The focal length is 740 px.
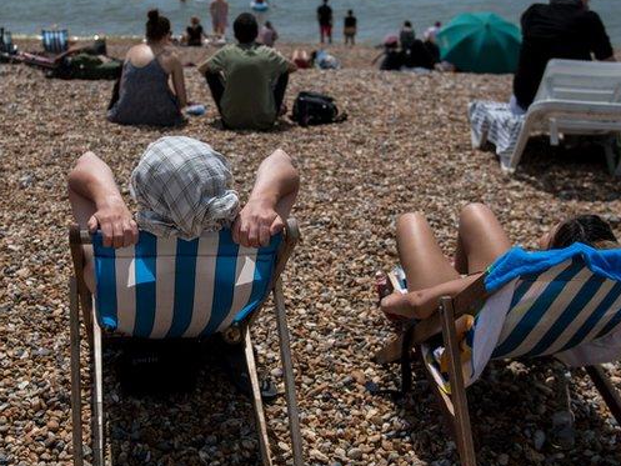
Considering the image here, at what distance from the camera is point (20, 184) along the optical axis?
17.5ft

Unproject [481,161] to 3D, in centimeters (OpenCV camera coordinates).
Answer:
(146, -62, 662)

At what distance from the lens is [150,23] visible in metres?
7.20

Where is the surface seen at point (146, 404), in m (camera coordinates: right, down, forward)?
(-0.70, 0.74, 3.12)

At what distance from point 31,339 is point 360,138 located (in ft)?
14.1

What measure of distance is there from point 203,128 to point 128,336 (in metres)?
4.60

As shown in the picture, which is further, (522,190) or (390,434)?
(522,190)

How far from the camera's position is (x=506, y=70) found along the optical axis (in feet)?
46.1

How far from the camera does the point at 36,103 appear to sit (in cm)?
778

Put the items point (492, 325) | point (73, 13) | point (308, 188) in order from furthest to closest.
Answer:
point (73, 13)
point (308, 188)
point (492, 325)

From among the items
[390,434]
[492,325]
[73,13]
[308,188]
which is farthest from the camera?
[73,13]

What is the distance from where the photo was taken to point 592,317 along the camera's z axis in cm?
278

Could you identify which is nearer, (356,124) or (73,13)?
(356,124)

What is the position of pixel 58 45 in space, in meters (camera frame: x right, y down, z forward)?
(-3.94, -2.94, 11.14)

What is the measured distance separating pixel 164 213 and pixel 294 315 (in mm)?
1606

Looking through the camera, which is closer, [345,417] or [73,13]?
[345,417]

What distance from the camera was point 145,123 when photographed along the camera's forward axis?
23.7 ft

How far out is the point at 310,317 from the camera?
153 inches

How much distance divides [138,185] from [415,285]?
136cm

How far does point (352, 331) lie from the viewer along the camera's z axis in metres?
3.81

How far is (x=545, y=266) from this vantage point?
96.2 inches

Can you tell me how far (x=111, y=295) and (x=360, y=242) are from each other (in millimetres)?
2433

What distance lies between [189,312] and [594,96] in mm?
4938
